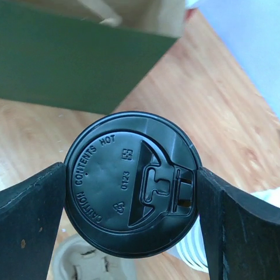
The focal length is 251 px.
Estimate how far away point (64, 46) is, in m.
0.255
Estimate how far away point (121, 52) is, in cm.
26.2
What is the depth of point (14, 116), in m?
0.422
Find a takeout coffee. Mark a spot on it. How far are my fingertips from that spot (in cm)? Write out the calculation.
Where the fingertips would meet: pixel (130, 168), depth: about 14.9 cm
Takeout coffee: pixel (132, 184), depth: about 14.1 cm
Forward = object depth - fingertip depth = 14.1 - 14.9 = -0.8 cm
Right of the fingertips: about 0.1 cm
Down from the fingertips: about 0.8 cm
Straight-line distance = sqrt(forward^2 + right^2 + down^2) = sqrt((-0.8)^2 + 0.1^2 + 0.8^2) = 1.1 cm
